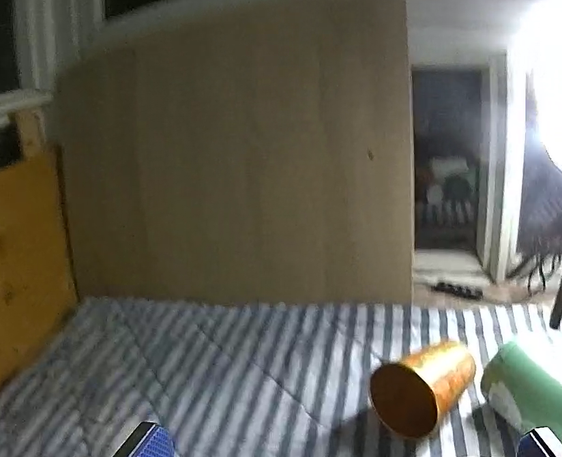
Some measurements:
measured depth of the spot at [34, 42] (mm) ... 623
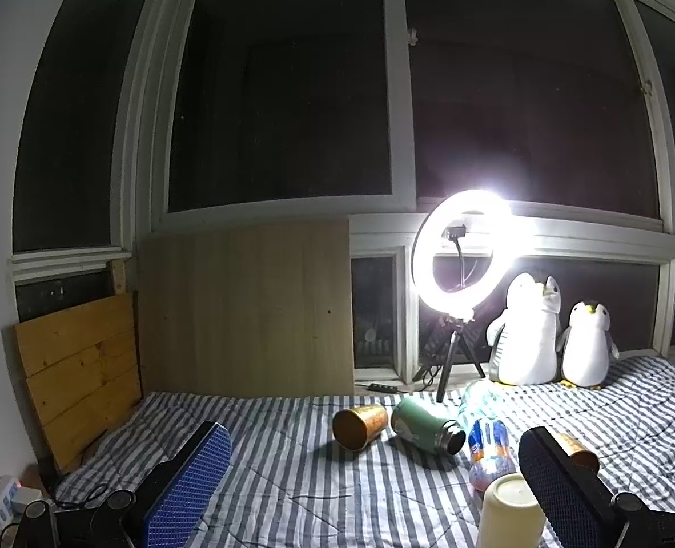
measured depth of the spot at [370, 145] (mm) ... 845
